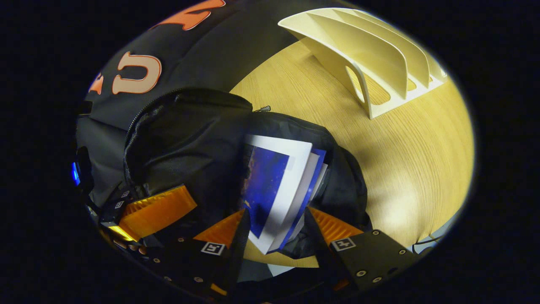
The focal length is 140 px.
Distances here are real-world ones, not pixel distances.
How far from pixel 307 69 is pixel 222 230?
40.3cm

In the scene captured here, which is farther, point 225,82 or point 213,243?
point 225,82

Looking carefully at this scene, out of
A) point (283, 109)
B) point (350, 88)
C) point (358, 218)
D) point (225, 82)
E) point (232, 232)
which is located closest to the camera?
point (232, 232)

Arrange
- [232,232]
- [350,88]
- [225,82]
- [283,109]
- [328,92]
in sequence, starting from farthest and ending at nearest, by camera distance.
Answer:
[225,82] → [283,109] → [328,92] → [350,88] → [232,232]

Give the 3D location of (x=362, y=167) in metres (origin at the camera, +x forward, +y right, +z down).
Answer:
(0.170, 0.137, 0.019)

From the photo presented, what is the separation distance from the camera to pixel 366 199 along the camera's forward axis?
0.15 m

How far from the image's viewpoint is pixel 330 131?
0.22 m

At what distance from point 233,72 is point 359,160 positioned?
1.894 feet

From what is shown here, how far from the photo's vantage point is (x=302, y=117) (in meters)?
0.26

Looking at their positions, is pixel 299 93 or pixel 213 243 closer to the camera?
pixel 213 243

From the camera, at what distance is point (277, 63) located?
0.37 metres

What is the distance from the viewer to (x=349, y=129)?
0.19m

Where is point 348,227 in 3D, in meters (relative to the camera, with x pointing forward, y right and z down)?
(0.077, 0.059, 0.061)

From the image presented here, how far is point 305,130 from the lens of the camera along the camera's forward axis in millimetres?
212

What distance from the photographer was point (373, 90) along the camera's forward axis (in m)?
0.16

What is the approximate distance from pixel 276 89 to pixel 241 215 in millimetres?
359

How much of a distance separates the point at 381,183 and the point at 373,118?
4.59 inches

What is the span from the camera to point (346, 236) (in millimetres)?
66

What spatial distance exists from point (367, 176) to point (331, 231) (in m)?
0.13

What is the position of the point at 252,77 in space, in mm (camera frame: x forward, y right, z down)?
(456, -76, -359)

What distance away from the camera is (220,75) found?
1.473ft

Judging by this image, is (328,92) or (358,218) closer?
(358,218)

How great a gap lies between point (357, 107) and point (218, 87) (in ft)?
1.89
